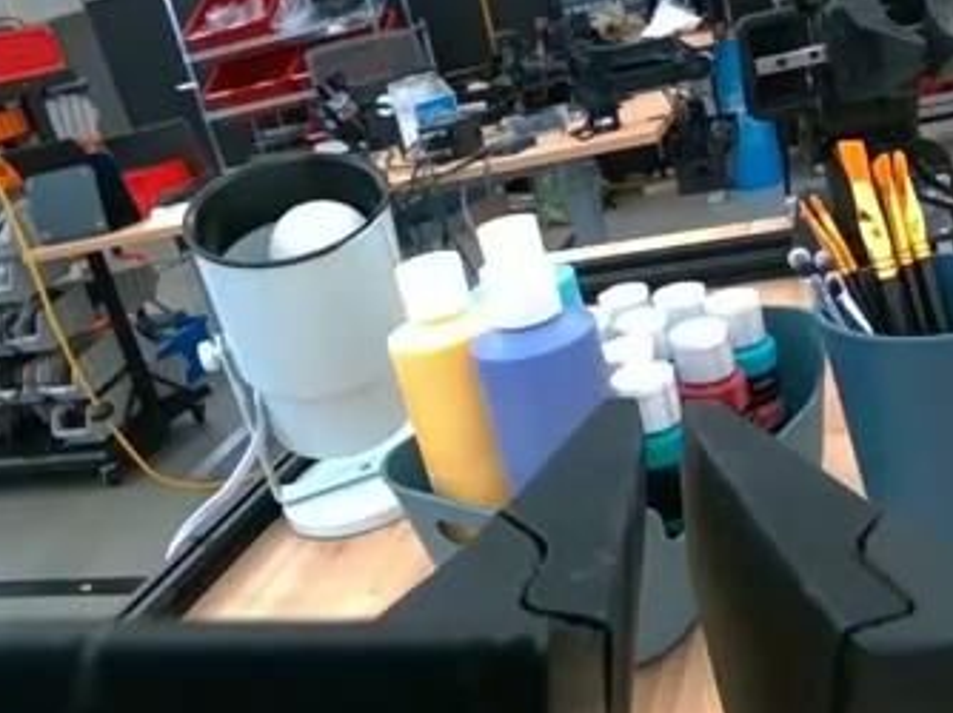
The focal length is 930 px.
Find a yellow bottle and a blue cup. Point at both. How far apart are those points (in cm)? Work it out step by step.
Yellow bottle: pixel (429, 346), depth ≈ 37.1 cm
Blue cup: pixel (948, 395), depth ≈ 31.5 cm
Gap across the image ≈ 18.7 cm
Depth gap = 37.1 - 31.5 = 5.6 cm
Total distance = √(gap across the image² + depth gap²) = √(18.7² + 5.6²) = 19.5 cm
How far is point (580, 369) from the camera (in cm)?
35.3
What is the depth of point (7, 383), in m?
2.883
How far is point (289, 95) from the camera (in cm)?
493.6
